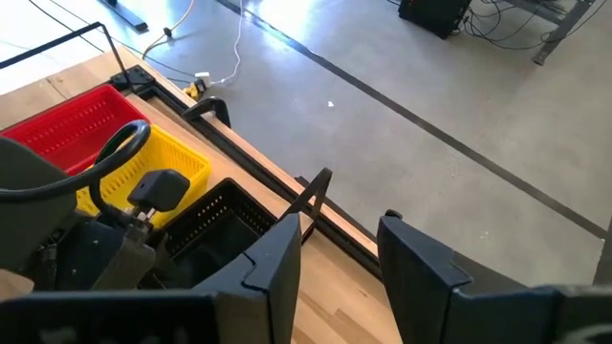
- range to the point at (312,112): 193.9 centimetres.
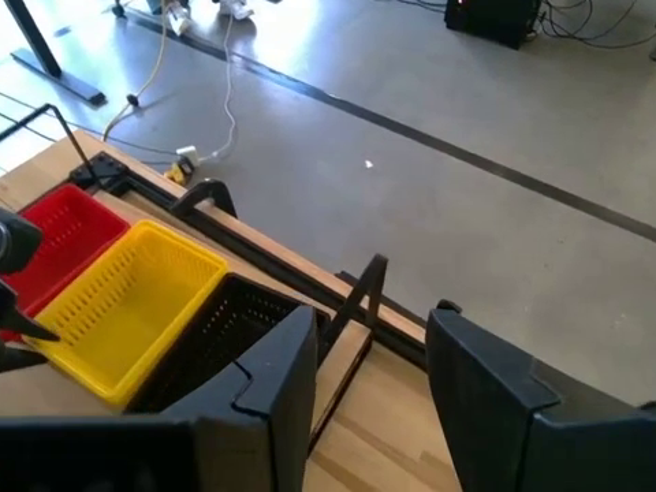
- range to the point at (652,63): 246.6 centimetres.
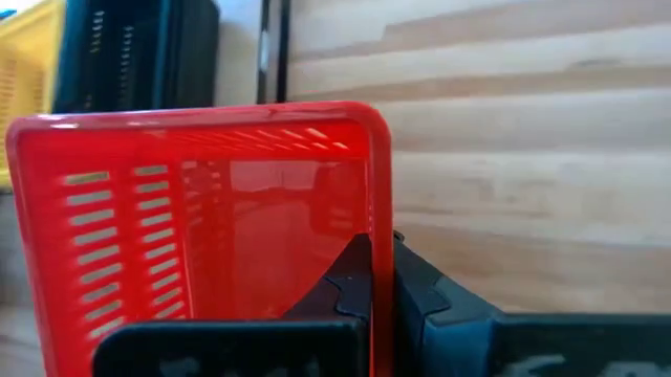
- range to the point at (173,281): 16.5 centimetres.
